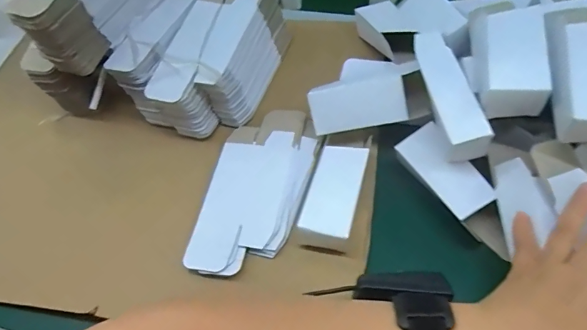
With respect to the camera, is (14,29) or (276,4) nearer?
(276,4)

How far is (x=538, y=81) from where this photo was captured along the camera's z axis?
31.8 centimetres

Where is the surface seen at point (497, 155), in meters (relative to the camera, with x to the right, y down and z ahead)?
(0.175, -0.008, 0.361)

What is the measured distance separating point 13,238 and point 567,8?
61.7 cm

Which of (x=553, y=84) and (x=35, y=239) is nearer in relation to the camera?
(x=553, y=84)

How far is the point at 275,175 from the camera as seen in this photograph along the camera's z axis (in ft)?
1.321

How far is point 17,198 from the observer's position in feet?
1.525

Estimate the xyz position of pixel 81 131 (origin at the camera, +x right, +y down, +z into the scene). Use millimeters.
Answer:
(-235, -37, 467)

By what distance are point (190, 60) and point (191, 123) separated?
0.206 ft

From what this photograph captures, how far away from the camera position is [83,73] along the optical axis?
0.416 metres

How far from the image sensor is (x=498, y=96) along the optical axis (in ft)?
1.070

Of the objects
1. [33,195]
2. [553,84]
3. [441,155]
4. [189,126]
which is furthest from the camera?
[33,195]

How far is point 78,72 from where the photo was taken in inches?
16.26

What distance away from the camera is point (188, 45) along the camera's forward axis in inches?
16.87

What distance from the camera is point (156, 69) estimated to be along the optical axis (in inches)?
16.46

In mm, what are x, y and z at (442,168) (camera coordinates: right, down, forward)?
(133, 3, 377)

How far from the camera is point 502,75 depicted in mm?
326

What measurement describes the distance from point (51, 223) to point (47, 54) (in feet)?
0.718

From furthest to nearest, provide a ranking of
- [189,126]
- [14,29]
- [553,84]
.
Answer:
[14,29], [189,126], [553,84]

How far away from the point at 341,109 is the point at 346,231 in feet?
0.413

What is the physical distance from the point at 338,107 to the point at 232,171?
0.392 ft

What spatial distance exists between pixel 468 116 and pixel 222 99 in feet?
0.754
